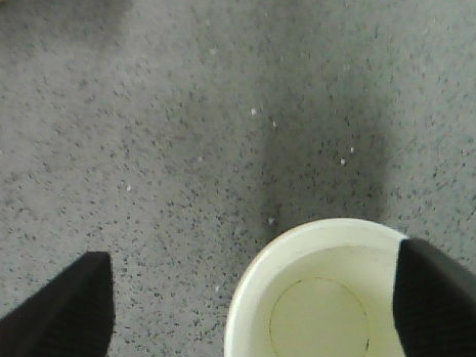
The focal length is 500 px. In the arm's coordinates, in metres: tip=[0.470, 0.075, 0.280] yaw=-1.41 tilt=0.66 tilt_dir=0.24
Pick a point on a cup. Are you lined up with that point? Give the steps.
Cup: at (314, 351)
Spot straight below the gripper: (258, 286)
Error right in the picture: about 0.031 m
Error up in the picture: about -0.033 m
Picture right, in the arm's axes = (cos(yaw), sin(yaw)) = (cos(-1.41), sin(-1.41)) = (0.160, -0.987)
Picture up, in the arm's axes = (-sin(yaw), cos(yaw)) = (0.987, 0.160)
Move = error right * picture right + error up * picture up = 0.031 * (0.160, -0.987) + (-0.033) * (0.987, 0.160) = (-0.028, -0.036) m
Target = tip + move = (0.470, 0.075) + (-0.028, -0.036) = (0.442, 0.039) m
Length of the move = sqrt((-0.028)^2 + (-0.036)^2) = 0.046 m
Lined up (within 0.02 m)? 0.046 >= 0.02, so no
